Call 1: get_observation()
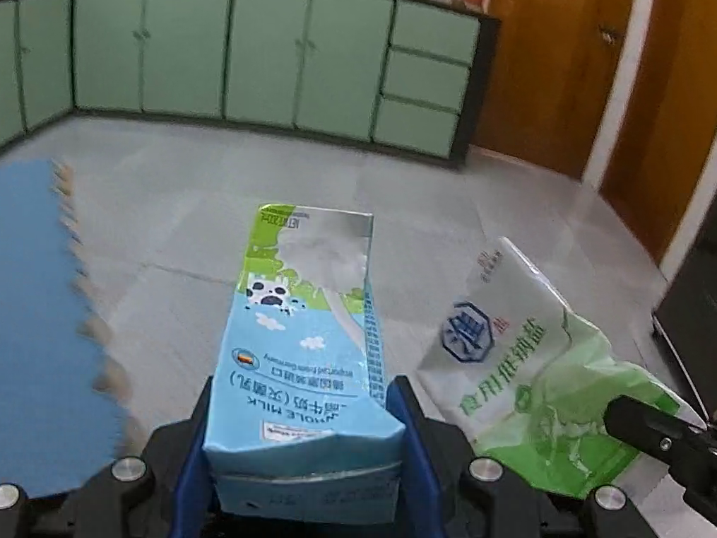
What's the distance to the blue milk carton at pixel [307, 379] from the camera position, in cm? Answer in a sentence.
The blue milk carton at pixel [307, 379] is at a depth of 11.3 cm.
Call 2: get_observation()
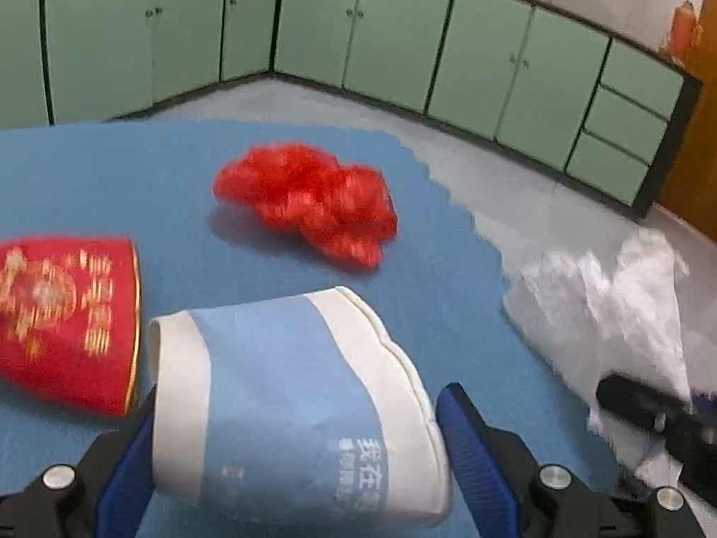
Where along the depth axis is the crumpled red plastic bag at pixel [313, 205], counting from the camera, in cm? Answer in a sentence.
The depth at the crumpled red plastic bag at pixel [313, 205] is 23.8 cm.
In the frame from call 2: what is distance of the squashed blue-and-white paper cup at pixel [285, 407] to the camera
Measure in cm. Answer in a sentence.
The depth at the squashed blue-and-white paper cup at pixel [285, 407] is 9.8 cm.
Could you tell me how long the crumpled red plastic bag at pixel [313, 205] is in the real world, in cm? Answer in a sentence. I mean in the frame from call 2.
Tip to tip, the crumpled red plastic bag at pixel [313, 205] measures about 10.3 cm.
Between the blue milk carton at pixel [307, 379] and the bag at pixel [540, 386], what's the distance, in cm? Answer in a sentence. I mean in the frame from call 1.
The real-world distance between the blue milk carton at pixel [307, 379] and the bag at pixel [540, 386] is approximately 13.4 cm.
